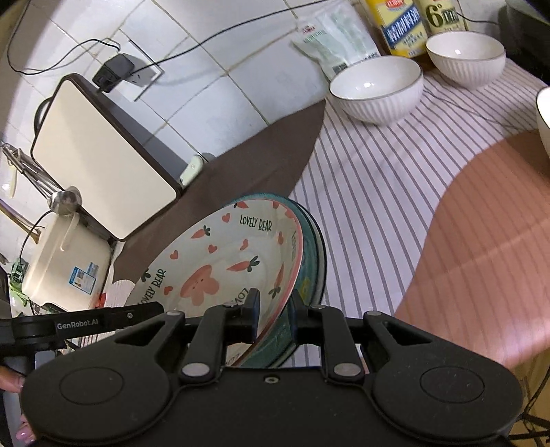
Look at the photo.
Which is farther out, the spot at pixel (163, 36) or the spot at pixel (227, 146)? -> The spot at pixel (227, 146)
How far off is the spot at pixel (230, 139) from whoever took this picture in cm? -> 46.9 cm
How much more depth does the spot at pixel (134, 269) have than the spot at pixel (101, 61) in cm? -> 15.8 cm
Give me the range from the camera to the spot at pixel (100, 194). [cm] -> 48.6 cm
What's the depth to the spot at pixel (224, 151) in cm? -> 48.9 cm
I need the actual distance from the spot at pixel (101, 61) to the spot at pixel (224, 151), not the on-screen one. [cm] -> 31.8 cm
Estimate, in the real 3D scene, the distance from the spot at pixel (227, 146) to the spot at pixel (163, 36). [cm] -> 25.5 cm
